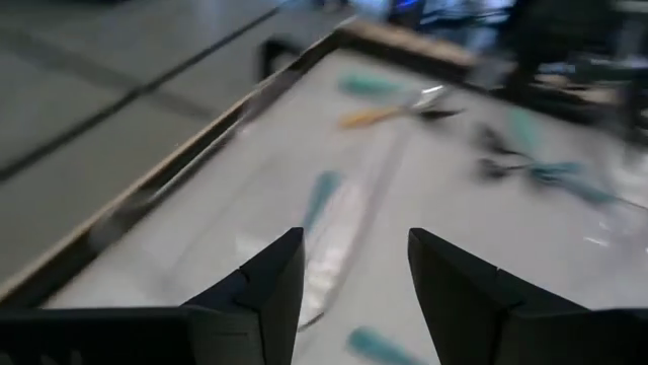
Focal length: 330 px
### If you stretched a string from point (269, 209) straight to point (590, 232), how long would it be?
15.3 inches

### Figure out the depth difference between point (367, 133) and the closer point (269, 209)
4.3 inches

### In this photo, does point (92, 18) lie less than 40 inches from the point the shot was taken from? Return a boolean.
false

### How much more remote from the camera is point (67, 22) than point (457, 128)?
58.8 inches

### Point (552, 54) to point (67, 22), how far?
102.1 inches

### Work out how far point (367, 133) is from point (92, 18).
96.1 inches

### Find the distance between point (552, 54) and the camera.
20.4 inches

